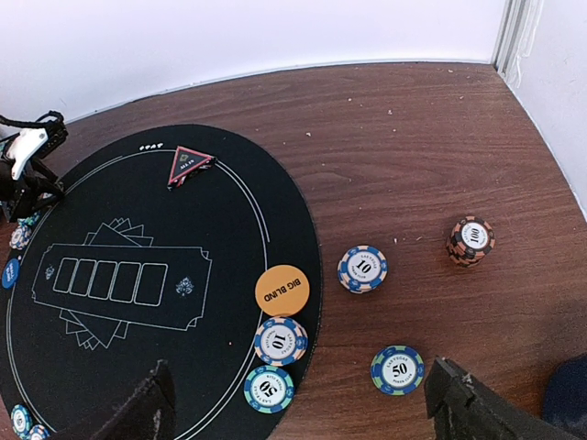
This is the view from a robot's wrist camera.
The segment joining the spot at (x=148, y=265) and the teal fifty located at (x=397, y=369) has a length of 26.2 cm.
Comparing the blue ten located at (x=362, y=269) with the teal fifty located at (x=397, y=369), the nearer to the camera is the teal fifty.
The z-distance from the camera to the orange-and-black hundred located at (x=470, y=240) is 24.4 cm.
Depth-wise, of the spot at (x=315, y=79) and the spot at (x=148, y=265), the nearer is the spot at (x=148, y=265).
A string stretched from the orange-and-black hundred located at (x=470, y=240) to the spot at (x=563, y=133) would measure 28.5 cm.
